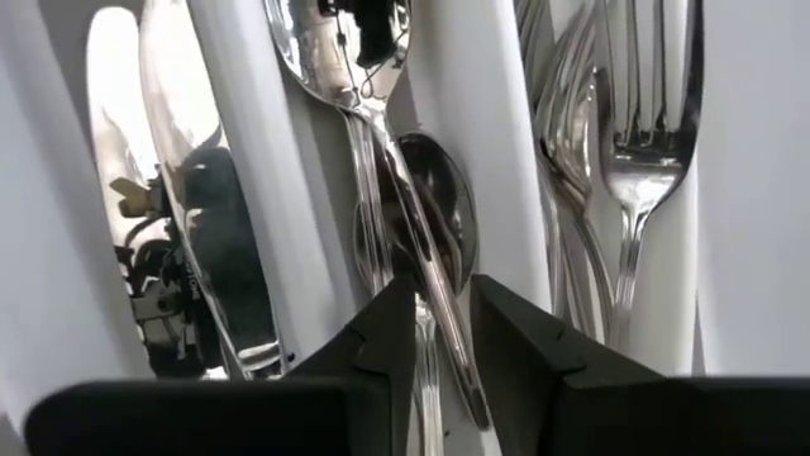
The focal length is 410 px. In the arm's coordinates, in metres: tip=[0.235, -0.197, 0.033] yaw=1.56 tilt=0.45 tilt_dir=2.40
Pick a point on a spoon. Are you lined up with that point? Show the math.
Spoon: pixel (379, 127)
Going straight down, the gripper lands at: (429, 289)
Gap right in the image ≈ -0.017 m
Gap up in the image ≈ 0.044 m
Image right, in the arm's axes = (cos(yaw), sin(yaw)) = (cos(1.56), sin(1.56)) = (0.011, 1.000)
Image up, in the arm's axes = (-sin(yaw), cos(yaw)) = (-1.000, 0.011)
Move = gap right × image right + gap up × image up = -0.017 × (0.011, 1.000) + 0.044 × (-1.000, 0.011) = (-0.044, -0.017) m
New position = tip + move = (0.235, -0.197) + (-0.044, -0.017) = (0.191, -0.214) m
Length of the move = √((-0.044)² + (-0.017)²) = 0.047 m
Lined up (within 0.02 m)? 0.047 ≥ 0.02, so no
